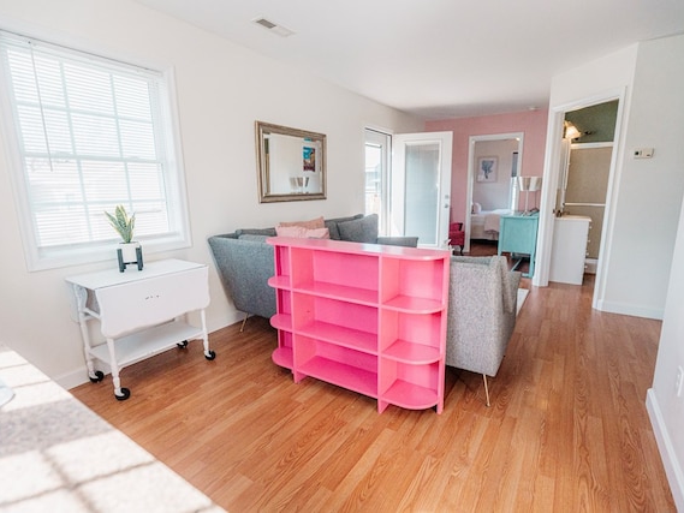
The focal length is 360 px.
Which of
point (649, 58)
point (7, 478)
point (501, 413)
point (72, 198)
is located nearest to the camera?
point (7, 478)

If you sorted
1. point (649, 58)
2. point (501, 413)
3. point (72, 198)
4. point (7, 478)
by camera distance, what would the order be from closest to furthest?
point (7, 478)
point (501, 413)
point (72, 198)
point (649, 58)

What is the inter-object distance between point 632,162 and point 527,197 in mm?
2727

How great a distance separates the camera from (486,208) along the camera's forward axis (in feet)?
28.3

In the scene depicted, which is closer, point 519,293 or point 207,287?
point 207,287

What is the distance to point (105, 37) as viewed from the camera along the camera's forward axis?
229cm

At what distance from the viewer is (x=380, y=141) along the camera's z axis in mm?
5467

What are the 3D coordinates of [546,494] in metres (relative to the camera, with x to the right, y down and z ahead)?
(0.84, 0.97, 1.42)

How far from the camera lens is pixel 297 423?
192cm

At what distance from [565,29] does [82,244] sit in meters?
3.78

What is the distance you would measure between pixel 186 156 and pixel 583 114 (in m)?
5.51

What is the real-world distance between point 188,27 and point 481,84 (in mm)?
3166

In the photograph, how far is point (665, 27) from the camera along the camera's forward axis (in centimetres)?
264

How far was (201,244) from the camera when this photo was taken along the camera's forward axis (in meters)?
2.99

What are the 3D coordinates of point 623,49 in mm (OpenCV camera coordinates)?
(2501, -1835, 3068)

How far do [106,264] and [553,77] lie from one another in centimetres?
461

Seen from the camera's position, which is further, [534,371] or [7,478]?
[534,371]

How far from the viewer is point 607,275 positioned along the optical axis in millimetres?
3381

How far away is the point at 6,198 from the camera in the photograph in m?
2.01

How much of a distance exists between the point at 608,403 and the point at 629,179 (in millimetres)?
2213

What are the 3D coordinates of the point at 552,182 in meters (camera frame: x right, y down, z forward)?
(2.40, -0.85, 3.97)

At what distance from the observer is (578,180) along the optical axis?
5092 mm

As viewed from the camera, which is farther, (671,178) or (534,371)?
(671,178)
